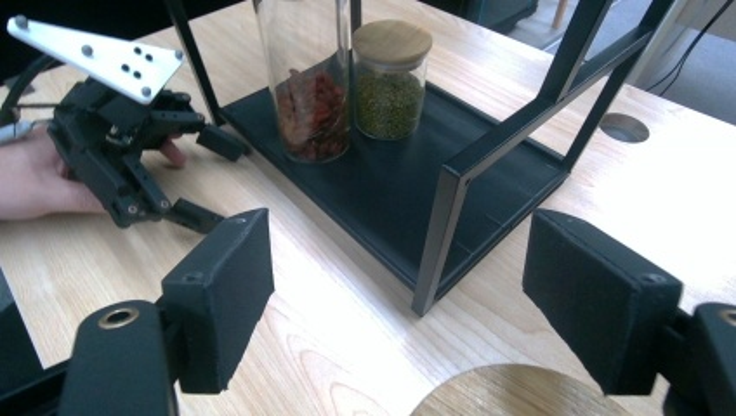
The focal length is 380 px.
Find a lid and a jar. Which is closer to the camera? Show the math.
Lid: at (391, 44), depth: about 30.8 cm
Jar: at (304, 26), depth: about 24.8 cm
Comparison: 24.8 < 30.8
Closer to the camera: jar
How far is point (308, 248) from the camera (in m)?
0.301
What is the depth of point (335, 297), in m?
0.275
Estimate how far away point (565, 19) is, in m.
2.031
